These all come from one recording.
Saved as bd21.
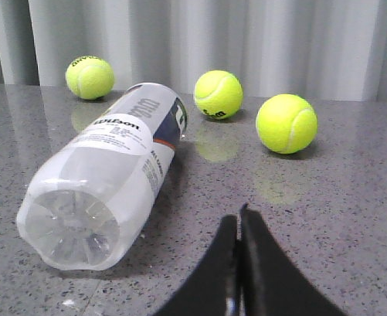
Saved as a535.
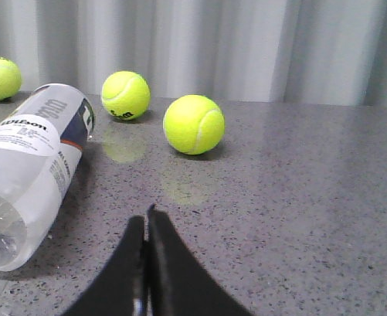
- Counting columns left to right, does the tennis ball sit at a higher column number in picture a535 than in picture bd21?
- No
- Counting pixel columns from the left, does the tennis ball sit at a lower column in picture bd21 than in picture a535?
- No
